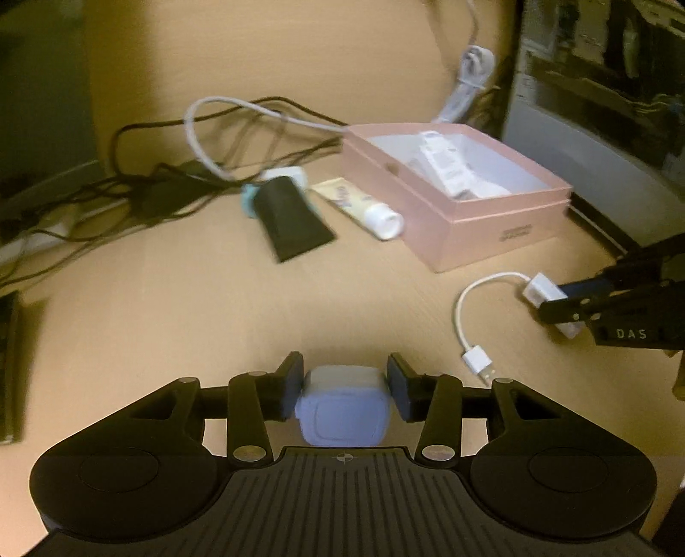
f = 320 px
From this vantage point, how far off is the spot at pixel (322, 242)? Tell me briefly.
It's roughly 280 mm from the lens.
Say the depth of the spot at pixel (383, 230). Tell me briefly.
Around 281 mm.
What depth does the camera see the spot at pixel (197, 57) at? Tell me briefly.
Its depth is about 280 mm.
